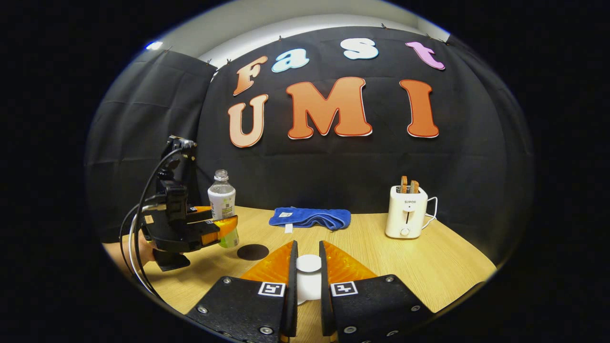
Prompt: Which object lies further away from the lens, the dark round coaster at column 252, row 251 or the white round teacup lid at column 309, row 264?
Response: The more distant is the dark round coaster.

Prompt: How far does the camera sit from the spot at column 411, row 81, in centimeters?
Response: It's roughly 40.0 cm from the lens.

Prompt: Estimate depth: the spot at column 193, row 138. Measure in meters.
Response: About 0.856 m from the camera.

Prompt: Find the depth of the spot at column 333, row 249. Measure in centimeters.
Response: About 12.6 cm from the camera.

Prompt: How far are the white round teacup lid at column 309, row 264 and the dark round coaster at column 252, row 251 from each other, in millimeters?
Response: I get 345 mm.

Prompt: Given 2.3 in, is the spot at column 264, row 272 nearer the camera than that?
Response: No

